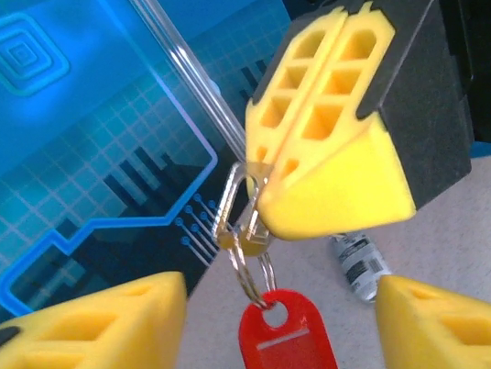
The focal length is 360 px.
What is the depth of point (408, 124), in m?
0.085
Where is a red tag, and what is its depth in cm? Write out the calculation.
Location: (288, 342)
Opposite edges: (238, 335), (327, 335)
Apparent size = 327 - 238 = 89 px
True size ≈ 2.5 cm
Distance from the camera = focal length * true size / apparent size = 360 * 2.5 / 89 = 10.1 cm
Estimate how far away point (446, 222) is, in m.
0.550
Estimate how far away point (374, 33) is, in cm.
9.1
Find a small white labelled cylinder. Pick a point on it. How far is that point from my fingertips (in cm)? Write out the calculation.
Where the fingertips would meet: pixel (278, 294), depth ≈ 9.3 cm
Small white labelled cylinder: pixel (361, 262), depth ≈ 52.5 cm
Forward = object depth - fingertip depth = 52.5 - 9.3 = 43.2 cm
Right of the fingertips ≈ 12.8 cm
Down from the fingertips ≈ 11.3 cm
Distance = sqrt(forward^2 + right^2 + down^2) = sqrt(43.2^2 + 12.8^2 + 11.3^2) = 46.5 cm
